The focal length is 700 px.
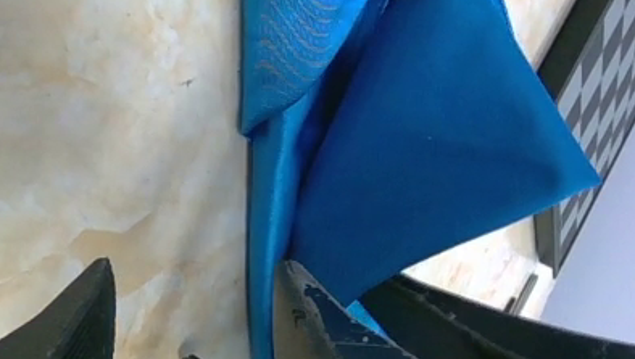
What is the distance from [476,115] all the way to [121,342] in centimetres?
13.6

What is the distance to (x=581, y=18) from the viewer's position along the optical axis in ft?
1.64

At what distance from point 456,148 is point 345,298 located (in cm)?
6.3

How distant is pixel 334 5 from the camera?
20.1 centimetres

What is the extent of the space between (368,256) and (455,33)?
0.08m

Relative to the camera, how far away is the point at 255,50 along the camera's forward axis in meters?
0.21

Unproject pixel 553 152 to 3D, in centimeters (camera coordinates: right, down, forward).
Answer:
(7.4, -0.9, 24.0)

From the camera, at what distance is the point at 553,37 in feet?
1.63

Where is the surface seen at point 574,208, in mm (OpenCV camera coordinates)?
(230, 27, 686)

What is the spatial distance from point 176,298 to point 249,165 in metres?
0.05

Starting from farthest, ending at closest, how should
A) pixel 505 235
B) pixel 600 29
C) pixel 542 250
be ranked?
1. pixel 542 250
2. pixel 505 235
3. pixel 600 29

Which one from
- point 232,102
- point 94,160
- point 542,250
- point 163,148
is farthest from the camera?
point 542,250

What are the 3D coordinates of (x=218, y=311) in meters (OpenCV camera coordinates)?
(-0.038, 0.050, 0.258)

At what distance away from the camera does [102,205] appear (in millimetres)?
186

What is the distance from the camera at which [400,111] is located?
0.24 meters

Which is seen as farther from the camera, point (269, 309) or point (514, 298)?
point (514, 298)

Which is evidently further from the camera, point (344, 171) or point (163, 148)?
point (344, 171)

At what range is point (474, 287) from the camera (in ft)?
1.86

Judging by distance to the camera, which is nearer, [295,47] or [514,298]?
[295,47]

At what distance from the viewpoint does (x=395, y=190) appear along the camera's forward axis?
0.24 meters

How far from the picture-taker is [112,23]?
167 millimetres

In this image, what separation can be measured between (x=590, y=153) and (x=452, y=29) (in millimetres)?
450

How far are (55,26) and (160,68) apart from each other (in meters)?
0.04
